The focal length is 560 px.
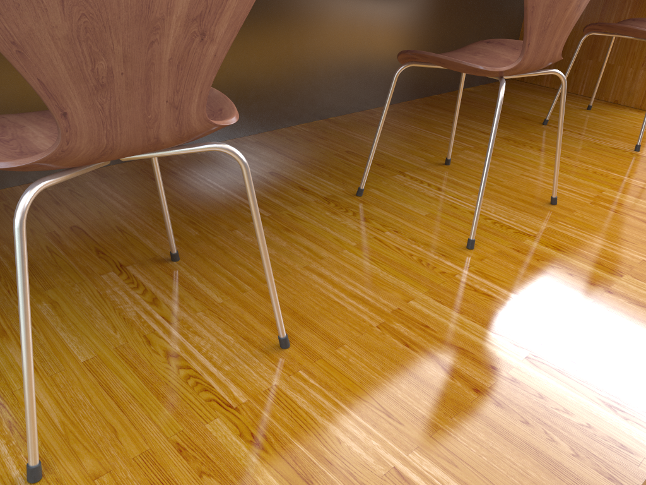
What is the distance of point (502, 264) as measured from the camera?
125 cm

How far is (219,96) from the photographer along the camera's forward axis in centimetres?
84

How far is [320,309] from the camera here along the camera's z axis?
106cm

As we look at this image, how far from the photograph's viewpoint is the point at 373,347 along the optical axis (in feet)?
3.20

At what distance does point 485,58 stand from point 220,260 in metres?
0.84

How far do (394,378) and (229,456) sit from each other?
0.96ft

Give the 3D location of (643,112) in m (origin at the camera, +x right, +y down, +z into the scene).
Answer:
(1.44, -0.58, 2.51)

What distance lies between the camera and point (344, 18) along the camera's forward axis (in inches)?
78.8

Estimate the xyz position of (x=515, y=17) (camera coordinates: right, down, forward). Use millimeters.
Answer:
(949, -1108, 2764)

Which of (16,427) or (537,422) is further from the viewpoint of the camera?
(537,422)

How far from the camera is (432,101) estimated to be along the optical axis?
246cm

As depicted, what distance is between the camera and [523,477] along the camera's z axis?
2.47ft

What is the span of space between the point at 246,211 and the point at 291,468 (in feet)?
2.54

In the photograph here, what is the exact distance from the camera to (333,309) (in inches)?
41.8

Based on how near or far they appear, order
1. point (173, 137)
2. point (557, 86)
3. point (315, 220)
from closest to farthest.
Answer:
point (173, 137) → point (315, 220) → point (557, 86)

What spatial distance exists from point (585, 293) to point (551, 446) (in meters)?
0.46

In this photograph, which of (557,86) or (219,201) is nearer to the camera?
(219,201)

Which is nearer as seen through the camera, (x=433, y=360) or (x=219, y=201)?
(x=433, y=360)

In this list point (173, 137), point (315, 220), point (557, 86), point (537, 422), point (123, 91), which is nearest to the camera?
point (123, 91)

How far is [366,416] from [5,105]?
115cm

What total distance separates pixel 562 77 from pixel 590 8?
1.53 m

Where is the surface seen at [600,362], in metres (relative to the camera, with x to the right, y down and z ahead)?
(0.48, 0.21, 0.97)

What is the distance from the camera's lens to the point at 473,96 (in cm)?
258
